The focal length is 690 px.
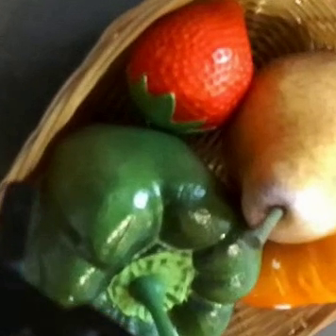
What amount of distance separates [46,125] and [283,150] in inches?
3.02

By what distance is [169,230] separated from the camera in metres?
0.226

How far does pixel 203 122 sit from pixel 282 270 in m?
0.073

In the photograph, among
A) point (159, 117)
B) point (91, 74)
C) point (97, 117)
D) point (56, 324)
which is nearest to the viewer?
point (56, 324)

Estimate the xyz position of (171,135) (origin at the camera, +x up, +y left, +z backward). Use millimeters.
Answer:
(12, -1, -245)

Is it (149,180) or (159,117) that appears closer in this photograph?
(149,180)

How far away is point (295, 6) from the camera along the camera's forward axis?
0.266 metres

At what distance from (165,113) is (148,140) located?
1.1 centimetres

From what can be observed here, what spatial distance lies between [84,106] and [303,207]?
3.46 inches

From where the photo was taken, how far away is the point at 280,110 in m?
0.231

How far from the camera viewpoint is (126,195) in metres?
0.217

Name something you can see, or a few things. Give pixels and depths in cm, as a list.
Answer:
- green pepper (123, 194): 21.7 cm

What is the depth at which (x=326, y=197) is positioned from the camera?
0.724ft

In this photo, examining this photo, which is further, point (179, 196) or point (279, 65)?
point (279, 65)

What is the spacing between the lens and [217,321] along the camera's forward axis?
0.804 ft

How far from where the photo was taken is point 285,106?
0.232m

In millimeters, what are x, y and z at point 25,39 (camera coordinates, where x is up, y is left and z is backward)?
(50, 55, -263)

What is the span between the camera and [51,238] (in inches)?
8.92
